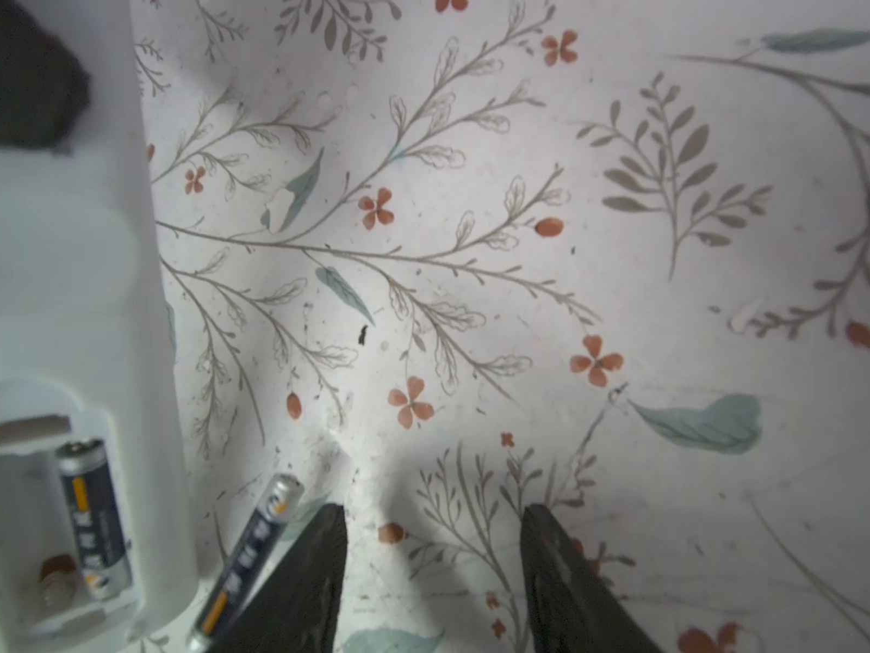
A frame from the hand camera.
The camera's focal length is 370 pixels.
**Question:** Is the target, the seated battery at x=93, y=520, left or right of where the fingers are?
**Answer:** My answer: left.

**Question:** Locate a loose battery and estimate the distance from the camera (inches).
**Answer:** x=248, y=559, 4.0 inches

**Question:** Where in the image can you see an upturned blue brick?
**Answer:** There isn't an upturned blue brick in this view.

